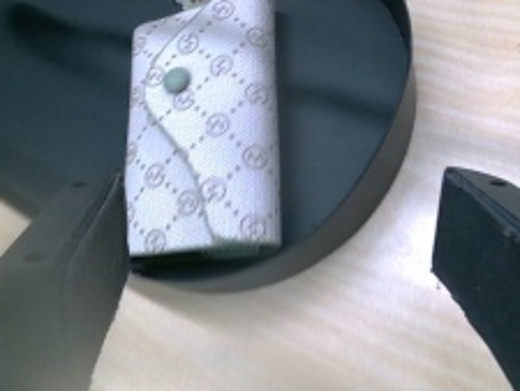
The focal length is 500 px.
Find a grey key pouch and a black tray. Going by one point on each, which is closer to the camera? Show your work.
Grey key pouch: at (209, 126), depth ≈ 18.4 cm
Black tray: at (373, 172), depth ≈ 15.6 cm
Compare the depths: 15.6 < 18.4
Closer to the camera: black tray
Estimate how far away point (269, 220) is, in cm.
16.9
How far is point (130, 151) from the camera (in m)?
0.195
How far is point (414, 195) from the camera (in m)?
0.171
